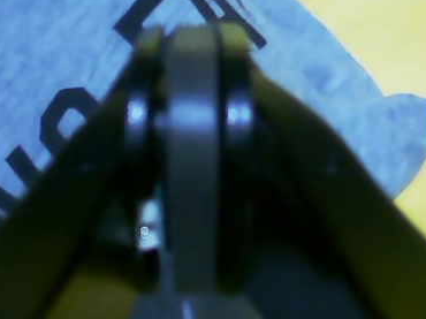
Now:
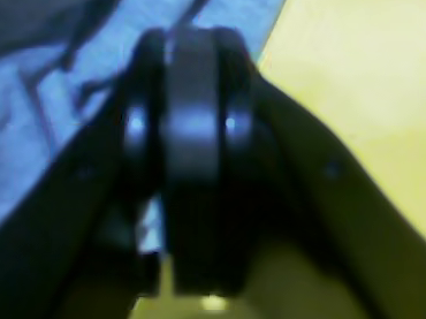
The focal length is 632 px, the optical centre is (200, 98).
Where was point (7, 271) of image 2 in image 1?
on the gripper
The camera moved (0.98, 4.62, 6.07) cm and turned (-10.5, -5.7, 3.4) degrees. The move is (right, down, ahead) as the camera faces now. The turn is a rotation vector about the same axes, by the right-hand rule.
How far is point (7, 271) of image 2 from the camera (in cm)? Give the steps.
In image 1: it moves with the camera, so can't triangulate
Depth by eye ≈ 6.6 cm
